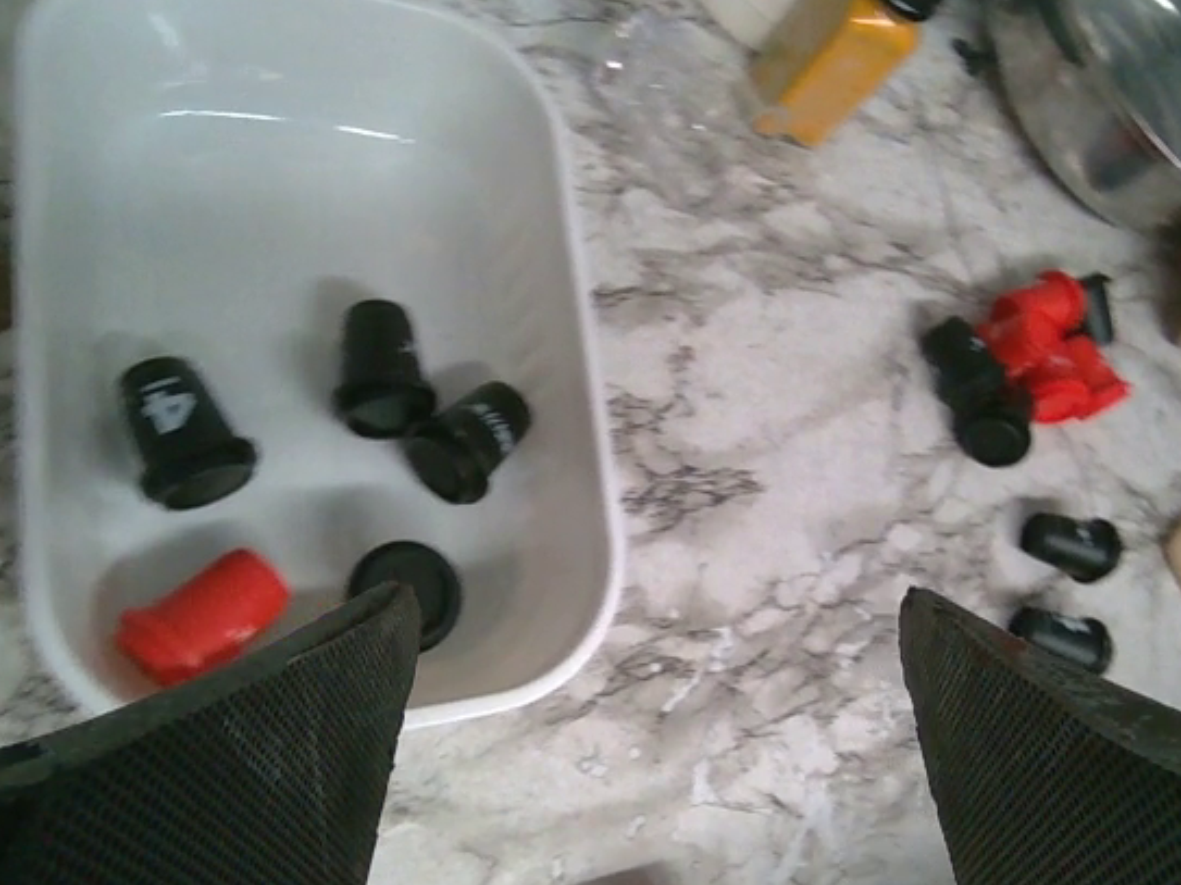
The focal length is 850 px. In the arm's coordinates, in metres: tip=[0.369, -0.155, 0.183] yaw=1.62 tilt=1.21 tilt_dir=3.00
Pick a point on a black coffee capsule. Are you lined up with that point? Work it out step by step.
Black coffee capsule: at (199, 464)
Spot straight below the gripper: (441, 669)
Error right in the image: about -0.077 m
Error up in the image: about 0.058 m
Image right, in the arm's axes = (cos(yaw), sin(yaw)) = (cos(1.62), sin(1.62)) = (-0.049, 0.999)
Image up, in the arm's axes = (-sin(yaw), cos(yaw)) = (-0.999, -0.049)
Move = error right * image right + error up * image up = -0.077 * (-0.049, 0.999) + 0.058 * (-0.999, -0.049) = (-0.054, -0.080) m
Goal = tip + move = (0.369, -0.155) + (-0.054, -0.080) = (0.315, -0.235) m
Length of the move = sqrt((-0.054)^2 + (-0.080)^2) = 0.097 m
Lined up (within 0.02 m)? 0.097 >= 0.02, so no
